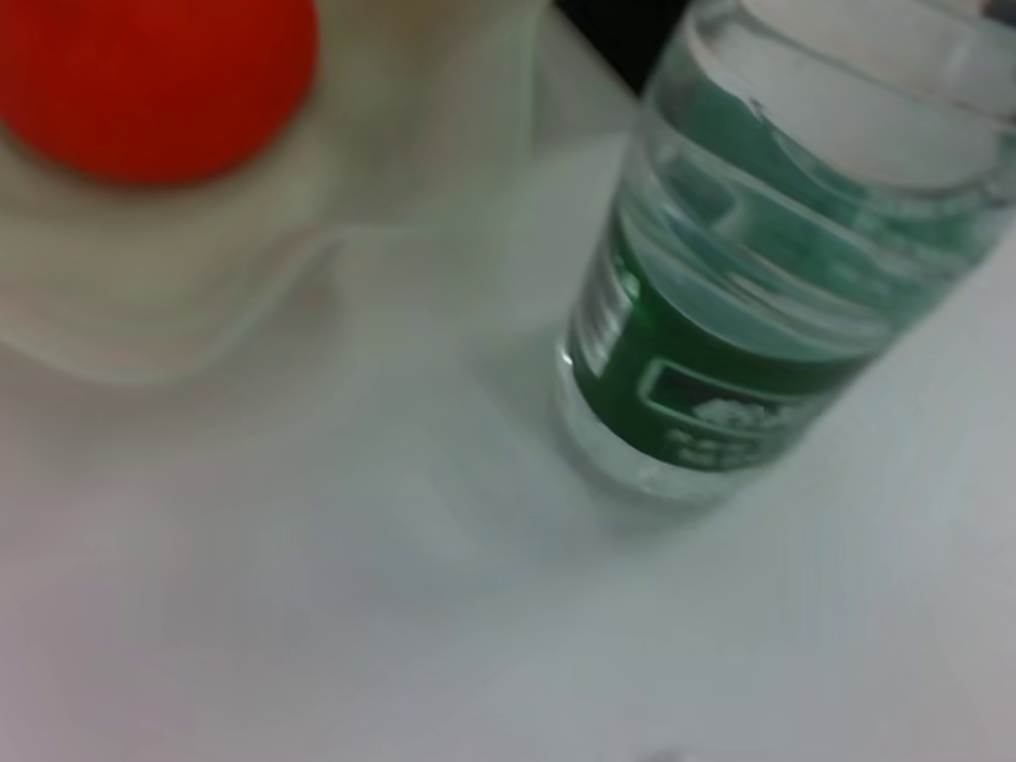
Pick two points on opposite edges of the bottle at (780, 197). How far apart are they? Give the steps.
True size ≈ 5.6 cm
Opposite edges: (630, 147), (979, 263)
Size in pixels = √((979 − 630)² + (263 − 147)²) = 368 px
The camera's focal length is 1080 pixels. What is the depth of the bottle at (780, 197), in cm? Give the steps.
Depth = focal length × true size / size in pixels = 1080 × 5.6 / 368 = 16.4 cm
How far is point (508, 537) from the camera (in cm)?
24.6
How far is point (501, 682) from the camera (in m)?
0.232
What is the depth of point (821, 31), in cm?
13.8
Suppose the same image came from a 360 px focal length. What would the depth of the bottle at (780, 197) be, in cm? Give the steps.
Depth = focal length × true size / size in pixels = 360 × 5.6 / 368 = 5.5 cm
